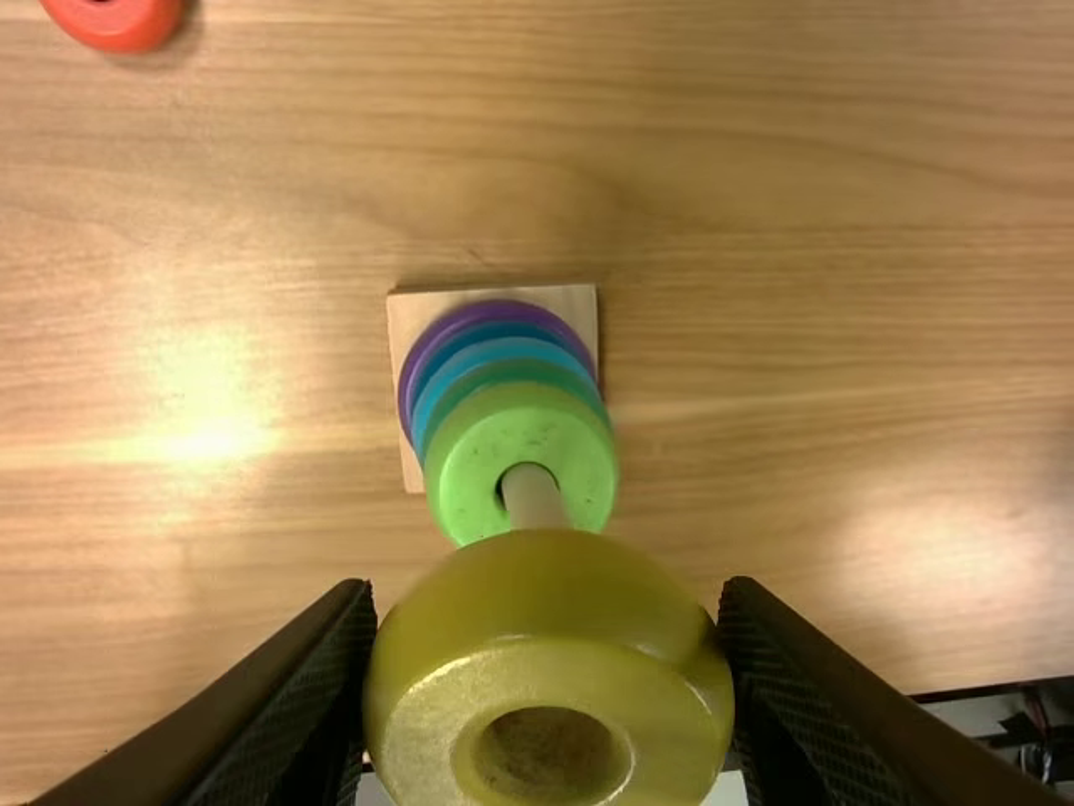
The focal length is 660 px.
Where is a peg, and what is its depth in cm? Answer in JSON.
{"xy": [532, 499], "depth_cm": 15.7}
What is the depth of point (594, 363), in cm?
26.9
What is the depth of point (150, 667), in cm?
30.4
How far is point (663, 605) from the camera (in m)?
0.079
